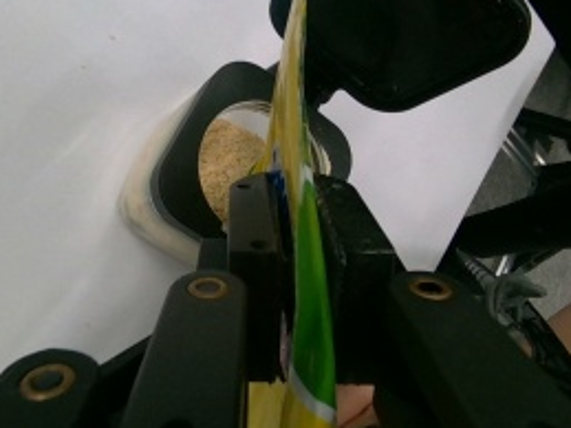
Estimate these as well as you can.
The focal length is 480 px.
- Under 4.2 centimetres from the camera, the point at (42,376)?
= no
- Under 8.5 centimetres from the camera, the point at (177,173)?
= no
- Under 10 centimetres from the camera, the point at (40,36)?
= no
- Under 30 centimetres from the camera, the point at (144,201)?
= yes
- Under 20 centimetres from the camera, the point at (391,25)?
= yes
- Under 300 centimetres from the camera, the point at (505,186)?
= yes
